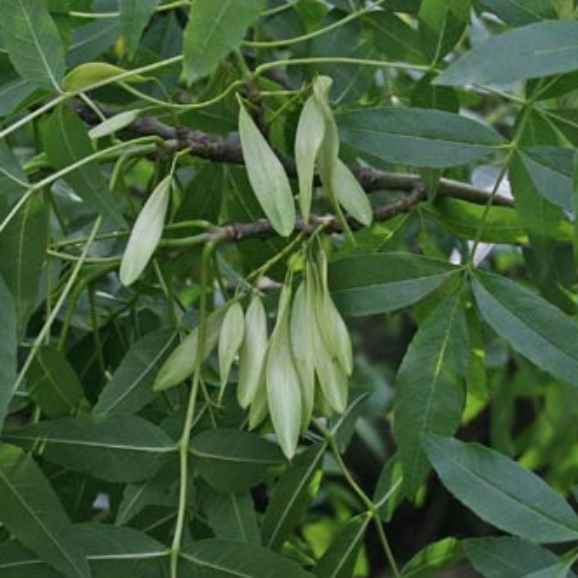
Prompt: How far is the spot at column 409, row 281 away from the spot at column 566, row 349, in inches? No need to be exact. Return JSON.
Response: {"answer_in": 2}

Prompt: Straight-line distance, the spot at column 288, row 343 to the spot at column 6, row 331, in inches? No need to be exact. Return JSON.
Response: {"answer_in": 3}

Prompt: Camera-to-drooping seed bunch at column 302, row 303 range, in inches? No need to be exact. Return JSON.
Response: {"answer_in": 22}

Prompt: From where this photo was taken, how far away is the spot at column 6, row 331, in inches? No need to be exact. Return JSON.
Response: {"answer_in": 20}

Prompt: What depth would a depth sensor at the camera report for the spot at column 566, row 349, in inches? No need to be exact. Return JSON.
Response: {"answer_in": 21}

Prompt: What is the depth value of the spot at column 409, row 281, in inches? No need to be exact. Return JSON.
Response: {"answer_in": 22}

